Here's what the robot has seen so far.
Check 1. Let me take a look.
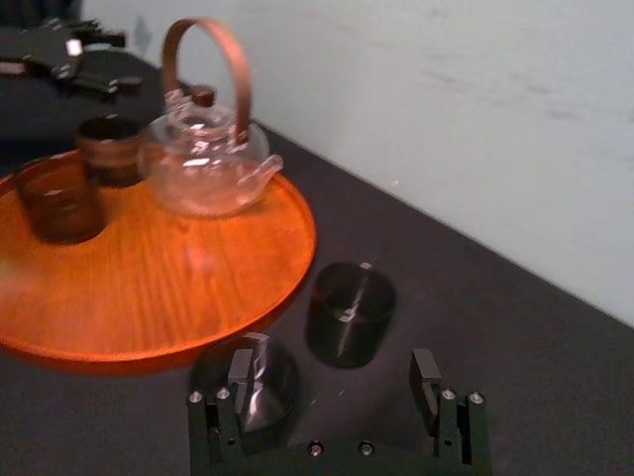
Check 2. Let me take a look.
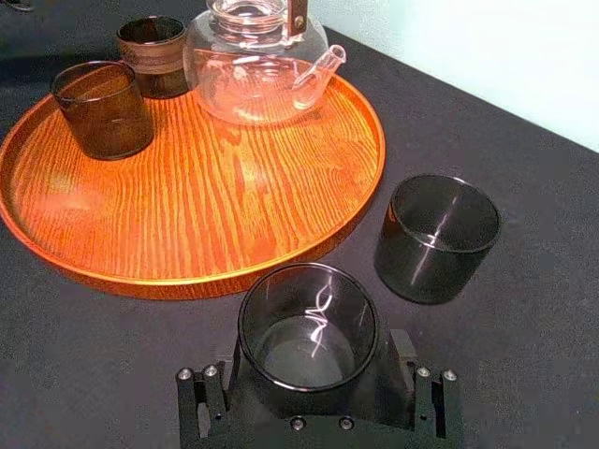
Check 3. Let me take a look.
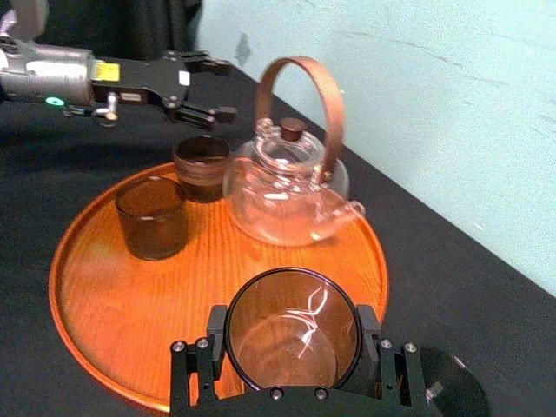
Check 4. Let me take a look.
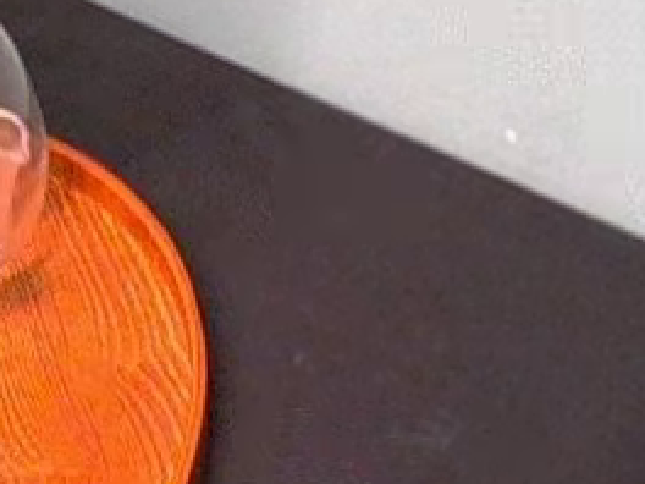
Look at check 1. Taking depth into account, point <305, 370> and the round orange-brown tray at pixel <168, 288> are 0.140 m apart.
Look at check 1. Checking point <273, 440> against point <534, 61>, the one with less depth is point <273, 440>.
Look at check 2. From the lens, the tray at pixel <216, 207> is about 0.288 m away.
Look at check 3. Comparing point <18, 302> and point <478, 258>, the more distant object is point <478, 258>.
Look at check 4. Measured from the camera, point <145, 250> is 0.336 m away.
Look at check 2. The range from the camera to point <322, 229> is 0.274 m.
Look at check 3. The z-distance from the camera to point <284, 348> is 0.192 m.
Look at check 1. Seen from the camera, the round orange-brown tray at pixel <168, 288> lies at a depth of 0.341 m.
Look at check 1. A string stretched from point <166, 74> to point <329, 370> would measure 0.347 m.
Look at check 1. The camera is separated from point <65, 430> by 0.242 m.
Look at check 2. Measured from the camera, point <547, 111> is 0.375 m away.
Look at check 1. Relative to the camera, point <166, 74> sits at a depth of 0.416 m.
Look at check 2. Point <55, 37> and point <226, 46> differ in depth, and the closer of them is point <226, 46>.
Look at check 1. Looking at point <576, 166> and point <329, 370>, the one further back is point <576, 166>.
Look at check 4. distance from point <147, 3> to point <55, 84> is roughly 0.079 m
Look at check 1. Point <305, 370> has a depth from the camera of 0.303 m.
